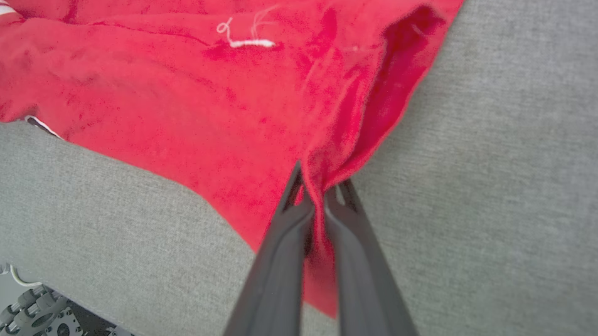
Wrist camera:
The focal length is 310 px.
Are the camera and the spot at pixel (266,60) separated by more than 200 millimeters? No
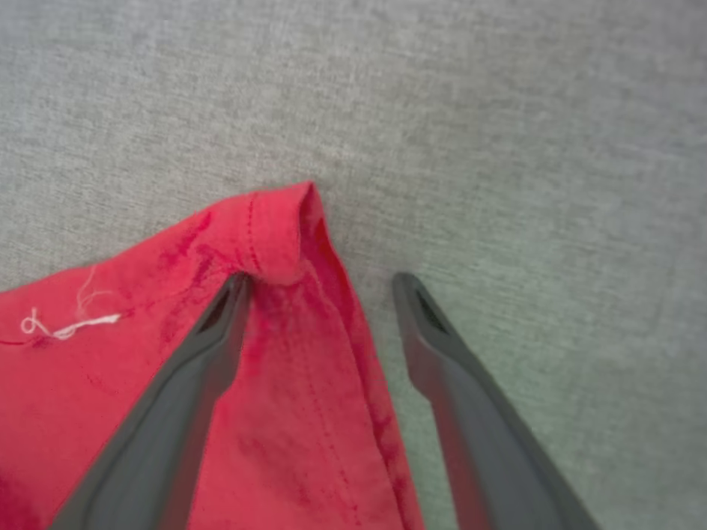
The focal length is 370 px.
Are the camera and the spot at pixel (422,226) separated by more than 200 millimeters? No
